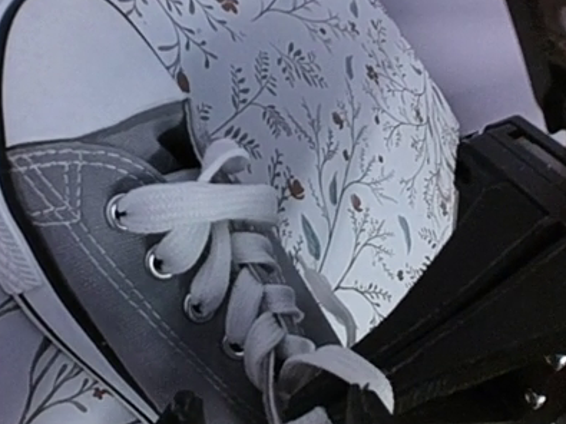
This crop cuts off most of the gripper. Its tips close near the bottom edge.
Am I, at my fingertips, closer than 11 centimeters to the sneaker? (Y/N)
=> Y
